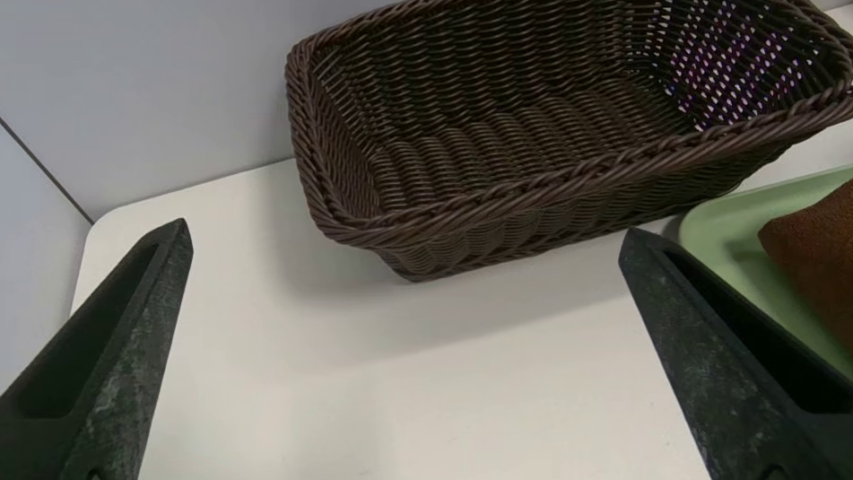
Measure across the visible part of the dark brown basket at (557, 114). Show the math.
Actual size: about 29.8 cm
Opposite edges: (299, 177), (835, 21)
Apparent size = sqrt((835 - 299)^2 + (177 - 21)^2) = 558 px
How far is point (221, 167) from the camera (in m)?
0.497
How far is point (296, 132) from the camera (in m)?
0.352
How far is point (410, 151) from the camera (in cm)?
44.8
